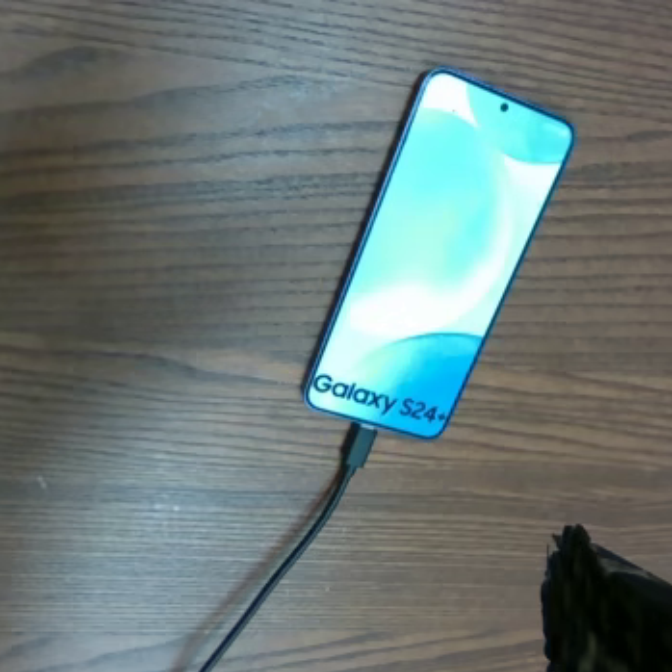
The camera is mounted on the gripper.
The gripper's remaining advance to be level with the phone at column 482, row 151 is 214mm.
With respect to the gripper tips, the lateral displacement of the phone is 98mm to the right.
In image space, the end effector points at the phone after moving up.
